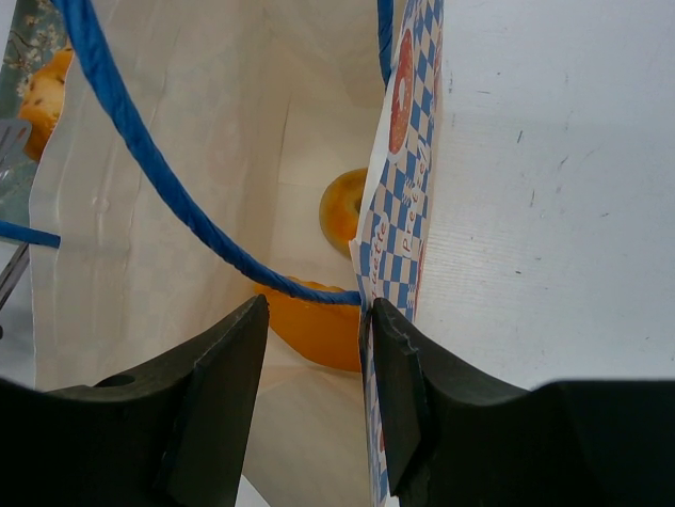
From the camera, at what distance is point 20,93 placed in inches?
18.23

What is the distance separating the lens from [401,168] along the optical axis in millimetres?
173

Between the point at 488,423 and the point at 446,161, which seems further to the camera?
the point at 446,161

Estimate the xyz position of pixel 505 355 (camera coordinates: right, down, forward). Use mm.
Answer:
(152, 92, 374)

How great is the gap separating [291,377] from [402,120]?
0.267 metres

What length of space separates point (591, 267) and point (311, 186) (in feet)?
0.872

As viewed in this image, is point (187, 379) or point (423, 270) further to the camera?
point (423, 270)

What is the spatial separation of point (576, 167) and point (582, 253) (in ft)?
0.260

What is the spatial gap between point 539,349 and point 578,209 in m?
0.131

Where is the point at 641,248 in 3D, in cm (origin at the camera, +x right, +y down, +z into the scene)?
(26.9, -0.5, 36.6)

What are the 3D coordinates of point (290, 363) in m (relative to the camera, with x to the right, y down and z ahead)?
(-0.044, 0.103, 0.389)

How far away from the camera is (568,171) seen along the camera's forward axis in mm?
380

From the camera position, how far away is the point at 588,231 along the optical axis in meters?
0.373

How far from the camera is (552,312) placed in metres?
0.371

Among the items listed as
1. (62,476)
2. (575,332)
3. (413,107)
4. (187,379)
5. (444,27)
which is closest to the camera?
(62,476)

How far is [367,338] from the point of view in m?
0.147

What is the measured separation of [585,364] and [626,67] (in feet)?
0.892

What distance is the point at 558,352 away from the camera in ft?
1.207

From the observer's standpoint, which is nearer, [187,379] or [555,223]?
[187,379]

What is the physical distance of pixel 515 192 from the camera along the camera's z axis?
0.385 m

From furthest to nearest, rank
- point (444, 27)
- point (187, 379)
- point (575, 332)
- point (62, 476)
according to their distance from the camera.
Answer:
point (444, 27)
point (575, 332)
point (187, 379)
point (62, 476)

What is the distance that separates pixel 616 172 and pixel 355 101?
0.810 feet

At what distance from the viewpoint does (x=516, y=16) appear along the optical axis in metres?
0.400
